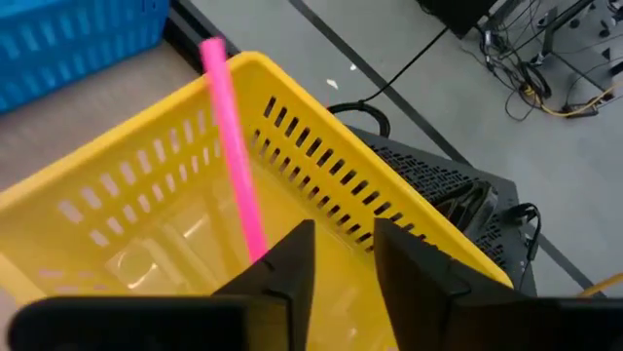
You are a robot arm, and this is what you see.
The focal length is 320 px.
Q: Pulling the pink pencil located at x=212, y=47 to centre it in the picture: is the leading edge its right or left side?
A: Right.
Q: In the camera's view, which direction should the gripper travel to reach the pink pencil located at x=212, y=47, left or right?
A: Left.
